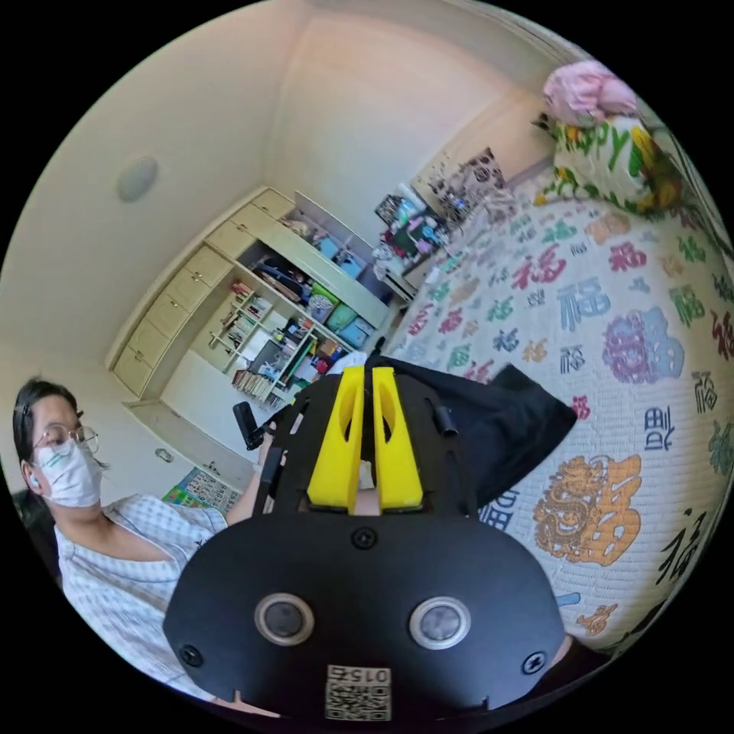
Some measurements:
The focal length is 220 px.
[request] How far back from the lens is the spot at pixel (287, 366) (feet)? Just the number.
[reply] 8.6
[request] For this image, determine the depth of the spot at pixel (237, 233). Answer in feet. Just the number.
[reply] 7.0
[request] How far away from the viewer does the spot at pixel (393, 247) sit (feet)? Just the number.
[reply] 6.8
[request] From the camera's point of view, is the spot at pixel (521, 511) more than 2 feet away? Yes or no?
[reply] no
[request] How much is the distance from the spot at pixel (287, 366) to the spot at pixel (322, 181) (feet)? Just the number.
[reply] 7.7
[request] Depth to the spot at pixel (277, 348), please. Answer in feet. Just the number.
[reply] 9.0
[request] Estimate how far from the lens the spot at pixel (322, 181) is. Answer in feet. Just the number.
[reply] 6.5
[request] How far from the spot at pixel (277, 348) is the spot at pixel (393, 247) (feet)? Just the number.
[reply] 6.3
